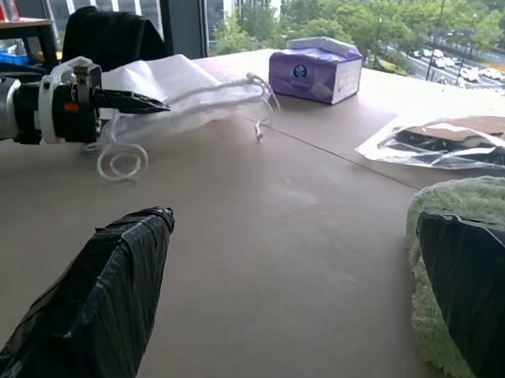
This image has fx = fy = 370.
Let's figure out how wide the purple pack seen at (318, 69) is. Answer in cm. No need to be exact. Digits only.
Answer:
14
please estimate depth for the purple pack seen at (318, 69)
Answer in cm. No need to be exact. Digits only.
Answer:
53
